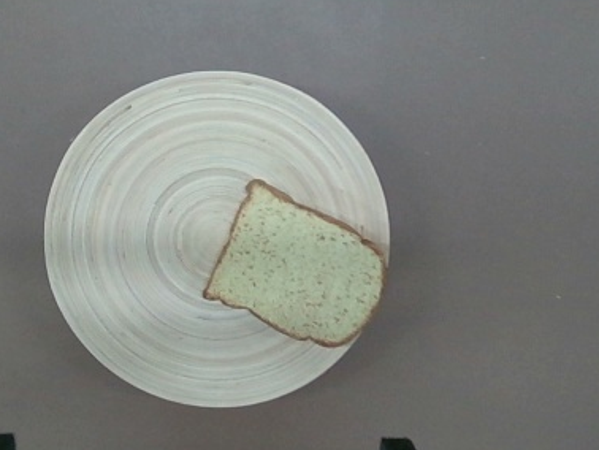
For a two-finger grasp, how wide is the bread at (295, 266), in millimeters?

138 mm.

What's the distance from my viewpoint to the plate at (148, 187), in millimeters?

544 mm.

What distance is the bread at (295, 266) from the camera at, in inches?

20.8 in.

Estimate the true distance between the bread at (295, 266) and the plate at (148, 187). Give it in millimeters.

147 mm.

